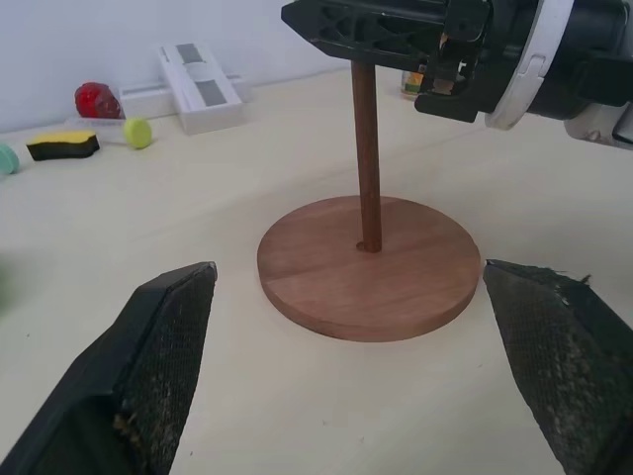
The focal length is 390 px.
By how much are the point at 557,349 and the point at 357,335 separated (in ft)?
0.478

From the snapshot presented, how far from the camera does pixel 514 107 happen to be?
0.499 ft

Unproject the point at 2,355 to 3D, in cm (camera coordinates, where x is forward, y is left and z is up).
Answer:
(21.4, 17.4, -6.5)

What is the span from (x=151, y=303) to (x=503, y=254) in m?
0.256

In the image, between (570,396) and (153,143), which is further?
(153,143)

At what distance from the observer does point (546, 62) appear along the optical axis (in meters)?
0.142

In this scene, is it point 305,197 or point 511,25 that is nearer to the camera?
point 511,25

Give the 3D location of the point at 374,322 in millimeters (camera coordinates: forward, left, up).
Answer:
(211, -31, -45)

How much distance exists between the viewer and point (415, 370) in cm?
19.6

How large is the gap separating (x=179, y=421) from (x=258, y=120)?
1.678 ft

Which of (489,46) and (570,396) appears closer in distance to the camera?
(570,396)

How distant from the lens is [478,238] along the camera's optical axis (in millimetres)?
287

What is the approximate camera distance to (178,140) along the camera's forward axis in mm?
493

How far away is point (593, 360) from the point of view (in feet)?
0.204

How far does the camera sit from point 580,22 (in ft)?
0.473

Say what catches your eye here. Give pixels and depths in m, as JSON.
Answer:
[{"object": "thin dark-brown wooden pole", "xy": [365, 148], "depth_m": 0.217}]

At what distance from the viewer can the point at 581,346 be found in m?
0.065

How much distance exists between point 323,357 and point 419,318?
0.056 metres
